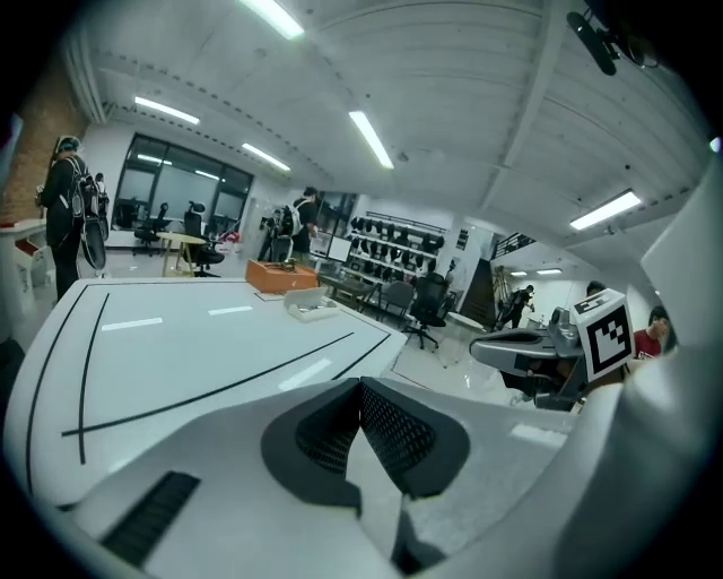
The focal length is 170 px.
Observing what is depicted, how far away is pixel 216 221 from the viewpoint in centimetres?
363.2

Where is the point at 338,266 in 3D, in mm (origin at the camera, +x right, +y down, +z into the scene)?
(-462, -503, 3509)

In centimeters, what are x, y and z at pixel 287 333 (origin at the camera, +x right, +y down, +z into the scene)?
(-16.5, 9.7, 36.3)

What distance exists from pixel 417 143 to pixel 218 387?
3066 millimetres

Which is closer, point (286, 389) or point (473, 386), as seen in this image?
point (286, 389)

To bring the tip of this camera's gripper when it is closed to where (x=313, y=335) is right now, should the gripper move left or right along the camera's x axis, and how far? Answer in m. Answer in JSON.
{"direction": "left", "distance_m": 0.120}

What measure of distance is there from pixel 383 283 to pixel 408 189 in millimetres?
2327

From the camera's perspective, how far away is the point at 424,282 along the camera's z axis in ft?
9.411

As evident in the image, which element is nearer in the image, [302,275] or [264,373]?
[264,373]

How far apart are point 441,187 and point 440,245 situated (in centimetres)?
131.2

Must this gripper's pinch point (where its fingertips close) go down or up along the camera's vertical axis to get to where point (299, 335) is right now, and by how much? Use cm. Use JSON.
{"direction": "down", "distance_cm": 5.0}

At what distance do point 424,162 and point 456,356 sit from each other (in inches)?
128.93

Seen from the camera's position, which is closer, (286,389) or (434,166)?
(286,389)

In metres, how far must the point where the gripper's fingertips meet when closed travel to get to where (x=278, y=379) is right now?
0.202

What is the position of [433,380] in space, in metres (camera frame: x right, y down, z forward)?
(0.806, 1.001, 1.679)

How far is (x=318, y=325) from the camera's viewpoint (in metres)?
0.446

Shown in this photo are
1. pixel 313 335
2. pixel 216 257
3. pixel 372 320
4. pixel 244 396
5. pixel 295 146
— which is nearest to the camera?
pixel 244 396

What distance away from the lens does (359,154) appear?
8.927ft

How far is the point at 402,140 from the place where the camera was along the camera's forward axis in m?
2.015

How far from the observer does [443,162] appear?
7.110ft

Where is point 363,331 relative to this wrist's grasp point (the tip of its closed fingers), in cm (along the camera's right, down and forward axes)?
(0.0, 6.8, 37.9)

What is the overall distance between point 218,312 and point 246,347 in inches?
5.77

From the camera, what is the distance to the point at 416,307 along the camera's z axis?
275.3cm

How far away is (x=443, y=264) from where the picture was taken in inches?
132.37

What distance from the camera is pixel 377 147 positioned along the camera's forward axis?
1932 millimetres

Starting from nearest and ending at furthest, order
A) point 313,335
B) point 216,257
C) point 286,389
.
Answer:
point 286,389
point 313,335
point 216,257

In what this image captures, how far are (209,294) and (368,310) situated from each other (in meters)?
3.159
